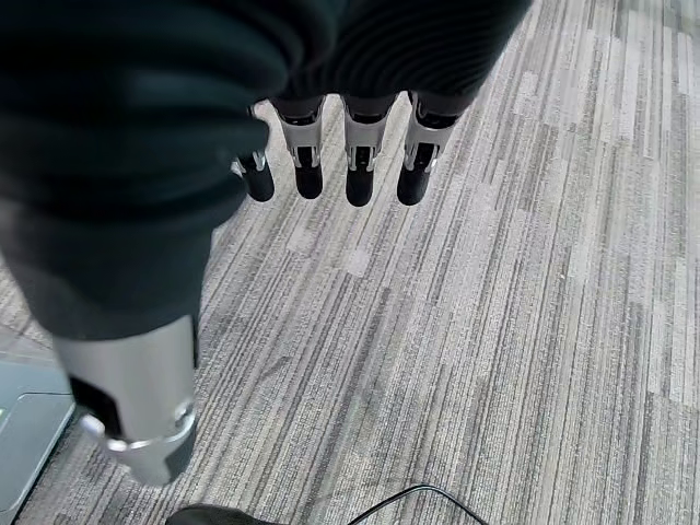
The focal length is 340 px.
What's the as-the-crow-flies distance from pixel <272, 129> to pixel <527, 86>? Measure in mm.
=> 545 millimeters
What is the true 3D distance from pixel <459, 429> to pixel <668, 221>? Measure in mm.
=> 548 millimeters
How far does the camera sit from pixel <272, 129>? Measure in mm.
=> 663 millimeters
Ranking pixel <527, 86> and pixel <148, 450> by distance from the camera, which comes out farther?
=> pixel <527, 86>
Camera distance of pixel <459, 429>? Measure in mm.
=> 487 millimeters
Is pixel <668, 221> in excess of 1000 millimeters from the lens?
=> no
